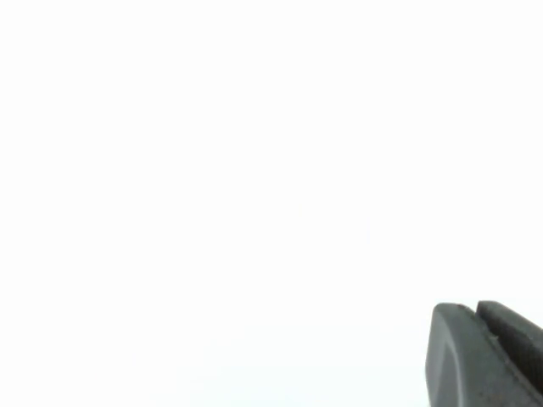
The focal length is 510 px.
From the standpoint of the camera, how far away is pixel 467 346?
92 millimetres

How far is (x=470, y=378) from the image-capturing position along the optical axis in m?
0.083

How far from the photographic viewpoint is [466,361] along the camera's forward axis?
88 mm

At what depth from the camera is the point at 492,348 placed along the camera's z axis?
9.1cm

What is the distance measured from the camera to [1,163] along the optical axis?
462 mm
